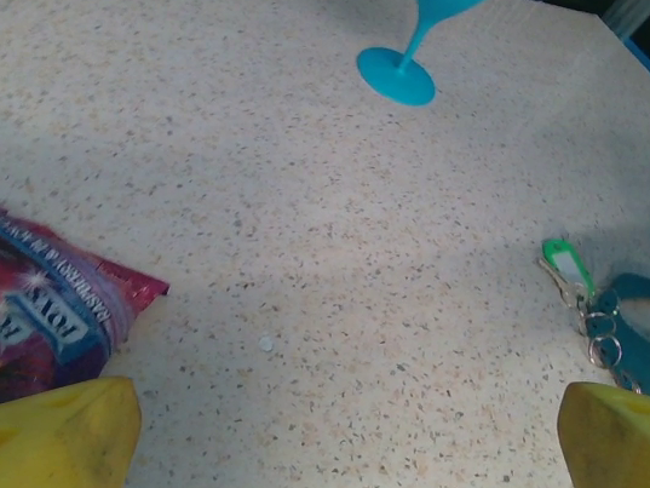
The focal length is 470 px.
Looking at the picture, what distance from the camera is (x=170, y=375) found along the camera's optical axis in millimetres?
209

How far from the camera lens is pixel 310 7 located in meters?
0.422

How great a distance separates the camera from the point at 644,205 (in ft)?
1.412

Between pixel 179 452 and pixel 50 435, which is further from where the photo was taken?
pixel 179 452

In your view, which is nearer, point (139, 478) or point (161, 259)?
point (139, 478)

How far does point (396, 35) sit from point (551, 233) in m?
0.238

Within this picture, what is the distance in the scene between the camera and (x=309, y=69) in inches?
14.56

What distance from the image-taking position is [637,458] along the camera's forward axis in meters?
0.069

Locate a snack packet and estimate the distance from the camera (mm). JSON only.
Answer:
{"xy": [27, 306], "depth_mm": 178}

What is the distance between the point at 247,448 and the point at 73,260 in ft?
0.351

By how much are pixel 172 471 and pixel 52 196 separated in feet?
0.476

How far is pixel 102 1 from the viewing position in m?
0.332

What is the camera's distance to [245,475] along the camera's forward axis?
0.197m

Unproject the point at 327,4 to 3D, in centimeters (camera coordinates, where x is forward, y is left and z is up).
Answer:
(43.7, -0.2, 22.6)

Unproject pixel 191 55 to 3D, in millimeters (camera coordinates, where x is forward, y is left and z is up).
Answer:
(332, 94, 133)

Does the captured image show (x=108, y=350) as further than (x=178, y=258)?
No

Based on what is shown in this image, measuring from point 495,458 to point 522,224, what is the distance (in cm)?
17.9

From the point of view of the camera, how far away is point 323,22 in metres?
0.417
